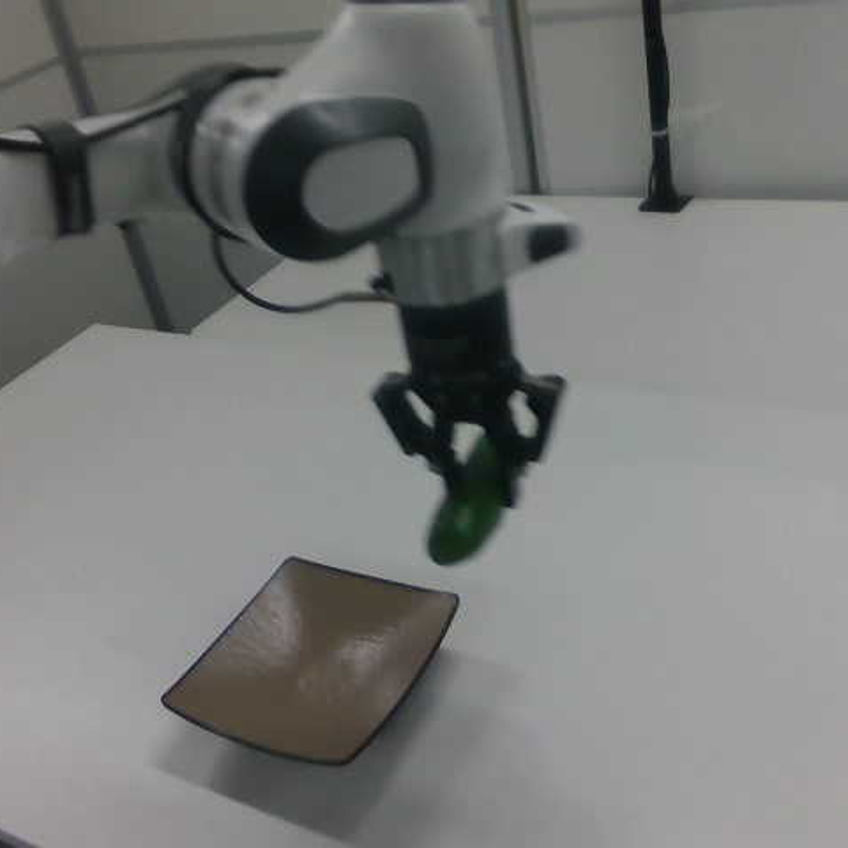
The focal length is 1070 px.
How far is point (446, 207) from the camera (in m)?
0.633
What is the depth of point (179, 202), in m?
0.651
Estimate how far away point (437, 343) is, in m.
0.685
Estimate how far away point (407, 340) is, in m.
0.704
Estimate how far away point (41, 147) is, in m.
0.590
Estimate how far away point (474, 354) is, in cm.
68.9
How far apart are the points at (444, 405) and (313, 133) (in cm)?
23.4
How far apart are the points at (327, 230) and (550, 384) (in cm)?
21.3
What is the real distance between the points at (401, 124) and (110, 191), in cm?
17.9
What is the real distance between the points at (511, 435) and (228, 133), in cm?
29.8
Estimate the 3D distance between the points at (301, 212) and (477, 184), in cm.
12.4
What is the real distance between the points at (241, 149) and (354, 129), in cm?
6.0
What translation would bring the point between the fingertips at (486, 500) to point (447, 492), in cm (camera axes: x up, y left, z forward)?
0.7, 2.9, -0.7
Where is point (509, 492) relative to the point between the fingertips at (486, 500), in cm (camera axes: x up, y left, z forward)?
0.8, -1.5, -2.6
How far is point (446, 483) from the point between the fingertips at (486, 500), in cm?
3.5
